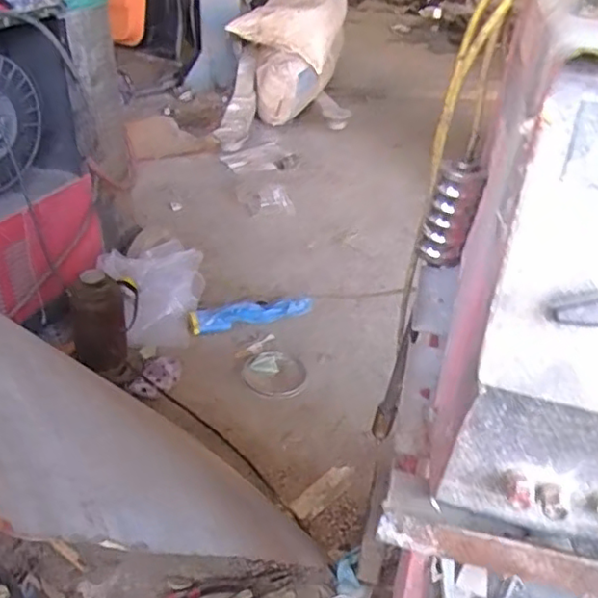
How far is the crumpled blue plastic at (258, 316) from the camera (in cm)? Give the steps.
Edge pixels: (188, 325), (312, 302)
True size ≈ 31.7 cm
Apparent size = √((312 − 188)² + (325 − 302)²) = 126 px
Focal length ≈ 630 px
Depth = focal length × true size ÷ apparent size = 630 × 31.7 ÷ 126 = 158.5 cm
